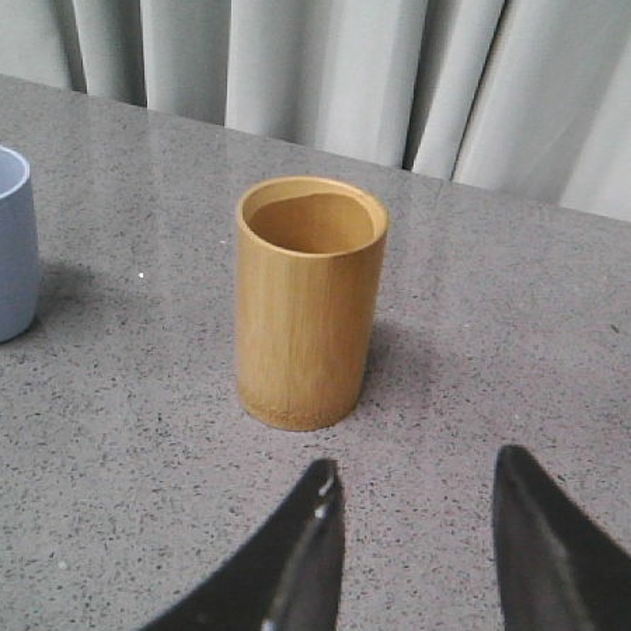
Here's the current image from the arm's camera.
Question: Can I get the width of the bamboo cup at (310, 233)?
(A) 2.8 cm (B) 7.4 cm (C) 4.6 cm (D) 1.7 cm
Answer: B

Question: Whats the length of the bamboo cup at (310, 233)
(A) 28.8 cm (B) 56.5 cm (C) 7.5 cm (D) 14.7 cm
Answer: D

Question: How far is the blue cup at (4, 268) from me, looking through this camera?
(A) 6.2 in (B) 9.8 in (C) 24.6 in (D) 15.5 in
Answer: D

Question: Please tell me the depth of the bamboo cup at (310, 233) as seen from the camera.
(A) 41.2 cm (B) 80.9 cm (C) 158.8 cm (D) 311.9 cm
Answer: A

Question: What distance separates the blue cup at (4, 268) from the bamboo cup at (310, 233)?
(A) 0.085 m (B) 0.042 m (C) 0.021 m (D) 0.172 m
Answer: D

